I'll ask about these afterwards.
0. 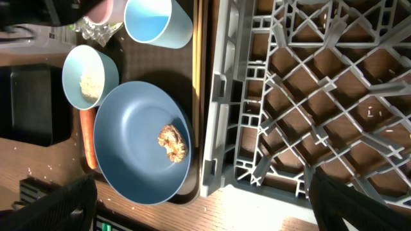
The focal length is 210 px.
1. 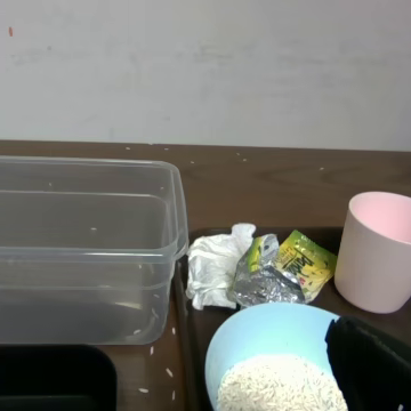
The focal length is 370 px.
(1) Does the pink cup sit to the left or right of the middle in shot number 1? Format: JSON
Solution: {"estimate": "right"}
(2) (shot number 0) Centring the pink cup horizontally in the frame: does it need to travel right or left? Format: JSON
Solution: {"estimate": "right"}
